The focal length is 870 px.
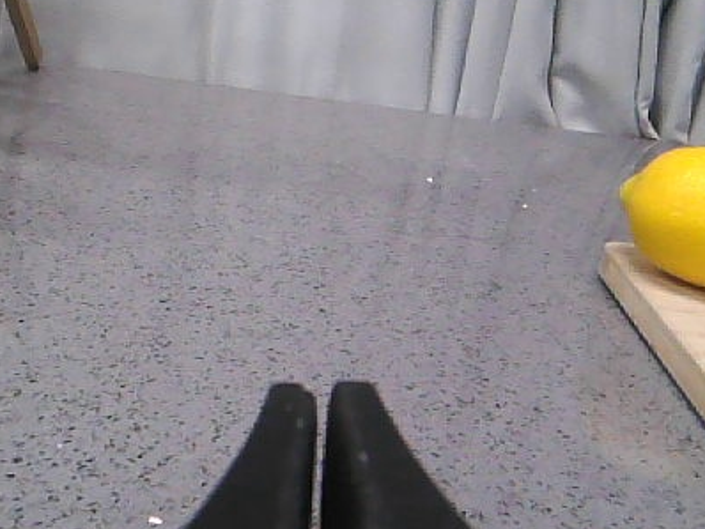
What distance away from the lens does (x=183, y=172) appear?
52.3 cm

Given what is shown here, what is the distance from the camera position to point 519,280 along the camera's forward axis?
1.445 feet

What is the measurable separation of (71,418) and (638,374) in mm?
223

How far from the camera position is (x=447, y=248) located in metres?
0.468

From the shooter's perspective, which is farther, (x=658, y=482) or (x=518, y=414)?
(x=518, y=414)

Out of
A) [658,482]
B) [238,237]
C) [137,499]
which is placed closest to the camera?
[137,499]

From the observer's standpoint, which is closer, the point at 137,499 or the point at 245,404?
the point at 137,499

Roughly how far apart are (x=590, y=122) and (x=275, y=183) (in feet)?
1.206

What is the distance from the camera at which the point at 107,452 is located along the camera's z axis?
272mm

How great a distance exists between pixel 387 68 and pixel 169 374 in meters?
0.494

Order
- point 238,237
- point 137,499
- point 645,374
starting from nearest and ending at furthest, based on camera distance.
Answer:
point 137,499
point 645,374
point 238,237

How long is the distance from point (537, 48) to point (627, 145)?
11.2 cm

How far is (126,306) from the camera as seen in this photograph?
358 mm

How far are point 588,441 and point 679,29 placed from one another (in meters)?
0.527

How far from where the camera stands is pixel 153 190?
48.7 centimetres

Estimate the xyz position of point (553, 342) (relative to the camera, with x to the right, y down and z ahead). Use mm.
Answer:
(86, 33, 383)

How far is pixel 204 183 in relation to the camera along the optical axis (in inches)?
20.15

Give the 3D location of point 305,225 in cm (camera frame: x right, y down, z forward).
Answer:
(-2.5, -2.1, 47.2)

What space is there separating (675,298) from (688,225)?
3.4 centimetres

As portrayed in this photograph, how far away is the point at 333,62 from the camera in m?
0.752

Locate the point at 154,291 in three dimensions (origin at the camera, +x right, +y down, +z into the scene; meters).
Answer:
(-0.085, 0.011, 0.374)

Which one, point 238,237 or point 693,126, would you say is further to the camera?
point 693,126

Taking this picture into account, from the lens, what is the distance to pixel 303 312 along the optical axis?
0.375 metres
